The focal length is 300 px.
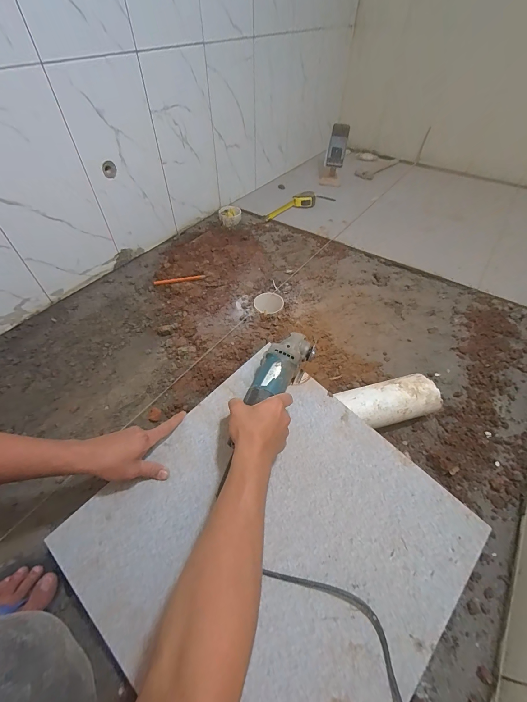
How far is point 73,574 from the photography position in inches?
17.22

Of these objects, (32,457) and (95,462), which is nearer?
(32,457)

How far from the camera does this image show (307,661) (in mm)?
402

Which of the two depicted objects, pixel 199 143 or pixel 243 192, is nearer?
pixel 199 143

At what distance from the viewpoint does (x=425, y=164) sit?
1643mm

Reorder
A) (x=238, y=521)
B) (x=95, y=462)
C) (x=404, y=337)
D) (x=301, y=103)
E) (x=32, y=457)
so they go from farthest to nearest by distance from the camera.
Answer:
(x=301, y=103), (x=404, y=337), (x=95, y=462), (x=32, y=457), (x=238, y=521)

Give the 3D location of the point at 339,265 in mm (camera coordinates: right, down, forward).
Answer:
(267, -298, 1056)

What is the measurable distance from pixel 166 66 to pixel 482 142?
153.1cm

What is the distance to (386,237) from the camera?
44.55 inches

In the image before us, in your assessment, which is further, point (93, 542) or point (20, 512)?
point (20, 512)

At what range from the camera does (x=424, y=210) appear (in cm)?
122.1

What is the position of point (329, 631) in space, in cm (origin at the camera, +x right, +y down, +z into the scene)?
(9.1, 38.9, 41.9)

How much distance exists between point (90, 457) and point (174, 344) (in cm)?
42.1

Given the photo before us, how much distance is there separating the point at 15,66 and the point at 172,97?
398 millimetres

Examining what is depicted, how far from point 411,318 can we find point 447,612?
0.67m

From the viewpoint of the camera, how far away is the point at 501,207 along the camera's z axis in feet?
4.16

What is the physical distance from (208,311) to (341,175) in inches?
45.23

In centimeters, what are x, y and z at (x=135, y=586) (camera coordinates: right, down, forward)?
(-18.4, 33.9, 43.4)

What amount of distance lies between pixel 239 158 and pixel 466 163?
3.968ft

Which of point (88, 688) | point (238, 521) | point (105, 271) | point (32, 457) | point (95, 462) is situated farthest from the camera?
point (105, 271)

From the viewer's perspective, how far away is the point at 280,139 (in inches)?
55.62

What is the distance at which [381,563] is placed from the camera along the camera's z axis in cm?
46.1

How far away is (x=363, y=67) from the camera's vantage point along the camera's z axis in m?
1.44
